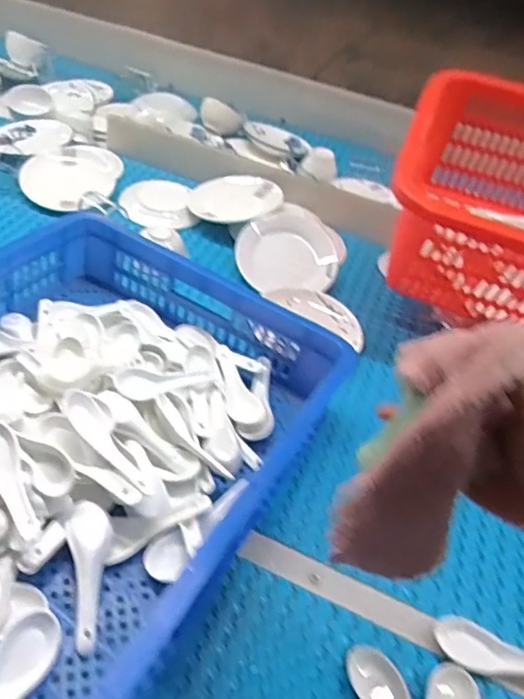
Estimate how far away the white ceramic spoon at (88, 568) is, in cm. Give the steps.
Edges: (80, 501), (93, 651)
Physical span parallel to the image plane ~ 12.5 cm
Span in the image = sqrt((93 - 80)**2 + (651 - 501)**2) = 151 px
Focal length ~ 550 px
Distance from the camera = focal length * physical span / span in the image = 550 * 12.5 / 151 = 45.5 cm
